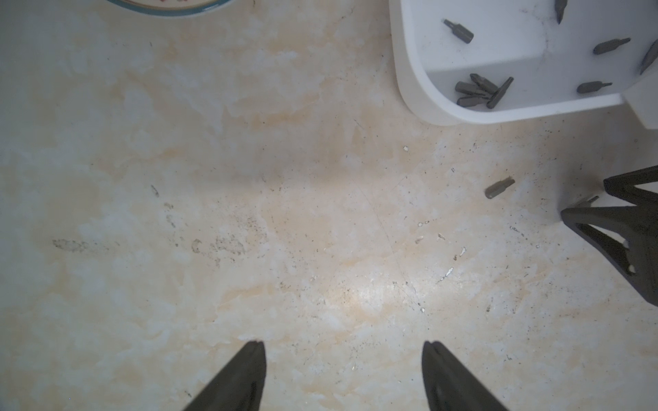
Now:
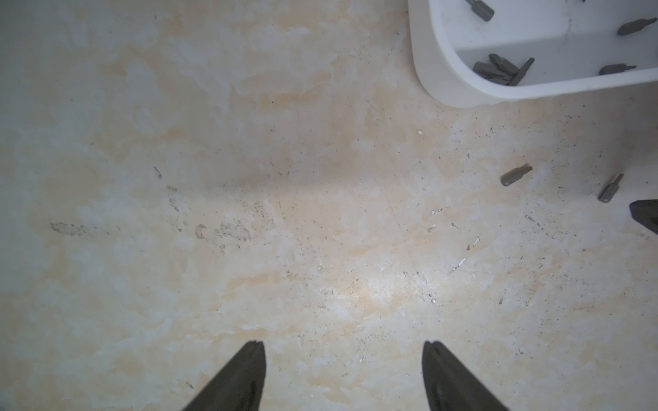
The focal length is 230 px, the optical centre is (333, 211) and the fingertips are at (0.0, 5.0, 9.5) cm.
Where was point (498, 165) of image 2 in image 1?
[482, 178]
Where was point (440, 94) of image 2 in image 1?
[423, 113]
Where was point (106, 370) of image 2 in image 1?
[107, 380]
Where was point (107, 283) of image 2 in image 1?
[107, 296]
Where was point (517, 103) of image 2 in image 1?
[495, 123]
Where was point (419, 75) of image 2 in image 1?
[403, 95]
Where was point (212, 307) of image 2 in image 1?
[209, 318]
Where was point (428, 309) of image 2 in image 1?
[417, 318]
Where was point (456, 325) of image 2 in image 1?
[445, 333]
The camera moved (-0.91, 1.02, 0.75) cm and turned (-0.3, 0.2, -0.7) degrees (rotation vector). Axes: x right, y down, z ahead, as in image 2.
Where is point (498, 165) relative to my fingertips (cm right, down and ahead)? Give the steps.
Same point in image 1: (482, 178)
Lens distortion: small
Corrected for the turn = (482, 178) rotated by (0.3, -0.2, 0.7) degrees = (481, 179)
Disparity in x = 481 − 498 = -17 px
Pixels from centre = 481 − 333 = 148 px
Depth = (focal length × move right − pixels from centre × move ahead) ÷ disparity = (230 × (-0.91) − 148 × 0.75) ÷ (-17) = (-209.3 − 111) ÷ (-17) = -320.3 ÷ (-17) = 18.8 cm
Right of the camera ≈ 13.5 cm
Down from the camera ≈ -3.6 cm
From the fingertips = (right, down, depth) − fingertips = (13.5, -3.6, 18.8) − (0.0, 5.0, 9.5) = (13.5, -8.6, 9.3) cm
Is that point where the fingertips would close? no
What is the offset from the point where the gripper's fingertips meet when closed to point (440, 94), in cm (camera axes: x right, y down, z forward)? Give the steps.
Same point in image 1: (423, 113)
Lens distortion: small
Corrected for the turn = (423, 113) rotated by (0.3, -0.2, 0.7) degrees = (423, 113)
Disparity in y = 113 − 94 = 19 px
Pixels from centre = 113 − 211 = -98 px
Depth = (focal length × move down − pixels from centre × move ahead) ÷ disparity = (230 × 1.02 − (-98) × 0.75) ÷ 19 = (234.6 − (-73.5)) ÷ 19 = 308.1 ÷ 19 = 16.2 cm
Right of the camera ≈ 7.6 cm
Down from the camera ≈ -7.8 cm
From the fingertips = (right, down, depth) − fingertips = (7.6, -7.8, 16.2) − (0.0, 5.0, 9.5) = (7.6, -12.8, 6.7) cm
Is that point where the fingertips would close? no
